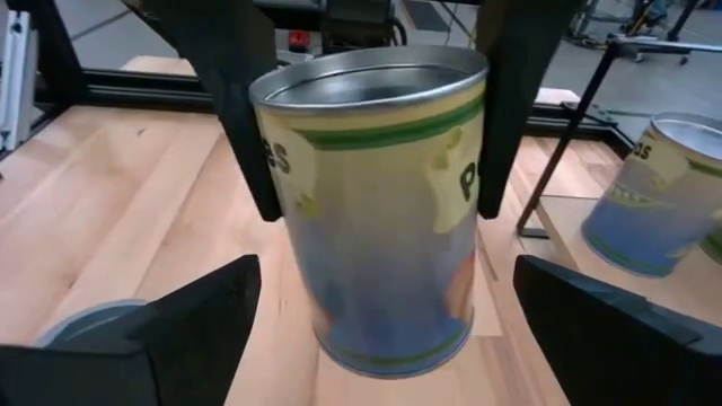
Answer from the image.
the tall can at [378, 203] left-right offset: Left by 6 millimetres
tool-frame up/down offset to the tall can at [378, 203]: Up by 25 millimetres
